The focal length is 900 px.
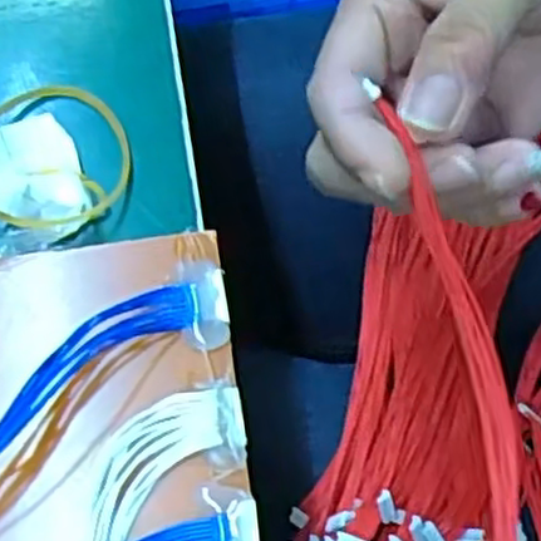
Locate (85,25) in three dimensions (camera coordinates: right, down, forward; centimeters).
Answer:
(-5.8, -7.6, 28.1)

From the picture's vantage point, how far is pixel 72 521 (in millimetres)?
214

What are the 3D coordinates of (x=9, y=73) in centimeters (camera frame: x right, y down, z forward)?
(-8.1, -6.1, 27.6)

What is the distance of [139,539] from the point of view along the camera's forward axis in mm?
212

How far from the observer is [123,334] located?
22.7cm

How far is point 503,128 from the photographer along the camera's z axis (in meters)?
0.310

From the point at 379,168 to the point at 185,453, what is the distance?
0.289 feet

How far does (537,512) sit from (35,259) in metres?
0.200

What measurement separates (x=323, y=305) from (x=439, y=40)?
197 mm

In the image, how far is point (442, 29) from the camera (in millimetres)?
252

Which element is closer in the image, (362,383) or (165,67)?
(165,67)

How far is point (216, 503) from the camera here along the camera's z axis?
0.710 ft

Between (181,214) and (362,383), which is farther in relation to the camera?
(362,383)

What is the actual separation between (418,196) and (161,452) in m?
0.100

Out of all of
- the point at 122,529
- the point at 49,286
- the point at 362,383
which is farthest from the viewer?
the point at 362,383

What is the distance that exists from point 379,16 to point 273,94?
14.7 cm

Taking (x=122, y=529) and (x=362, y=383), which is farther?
(x=362, y=383)

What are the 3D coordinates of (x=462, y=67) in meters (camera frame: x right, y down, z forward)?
(0.050, -0.054, 0.247)

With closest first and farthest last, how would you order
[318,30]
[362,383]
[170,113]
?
[170,113] < [362,383] < [318,30]

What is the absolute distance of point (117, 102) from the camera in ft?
0.895

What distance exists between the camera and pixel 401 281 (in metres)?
0.352

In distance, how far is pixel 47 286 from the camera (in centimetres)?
23.7

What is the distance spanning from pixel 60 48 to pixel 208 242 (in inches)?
3.40
